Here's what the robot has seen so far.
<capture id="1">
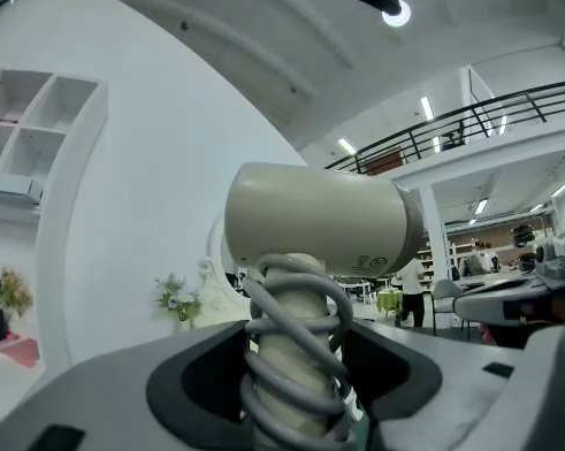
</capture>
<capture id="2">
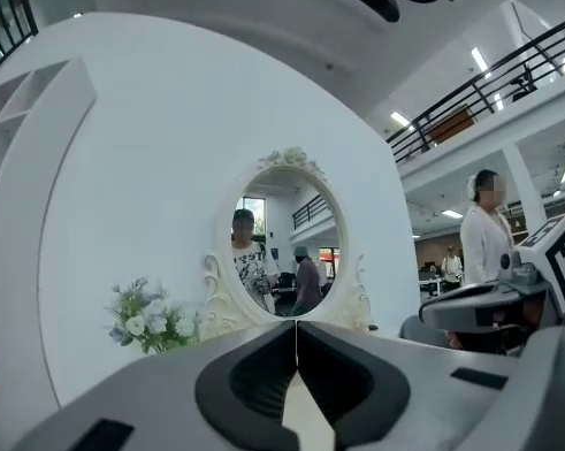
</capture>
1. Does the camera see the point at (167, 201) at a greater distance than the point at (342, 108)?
no
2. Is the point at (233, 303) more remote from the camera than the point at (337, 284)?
no
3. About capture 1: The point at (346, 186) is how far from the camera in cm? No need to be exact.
10 centimeters
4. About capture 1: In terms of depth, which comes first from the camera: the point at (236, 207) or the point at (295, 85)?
the point at (236, 207)
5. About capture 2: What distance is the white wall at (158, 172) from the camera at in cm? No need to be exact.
53 centimeters
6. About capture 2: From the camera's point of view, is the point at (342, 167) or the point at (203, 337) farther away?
the point at (342, 167)
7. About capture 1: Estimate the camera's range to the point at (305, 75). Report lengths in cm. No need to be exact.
353 centimeters
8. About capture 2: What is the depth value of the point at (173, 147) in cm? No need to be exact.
56 centimeters
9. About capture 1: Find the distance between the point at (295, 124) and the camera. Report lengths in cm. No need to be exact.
480 centimeters
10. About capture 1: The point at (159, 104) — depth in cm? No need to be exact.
84 centimeters
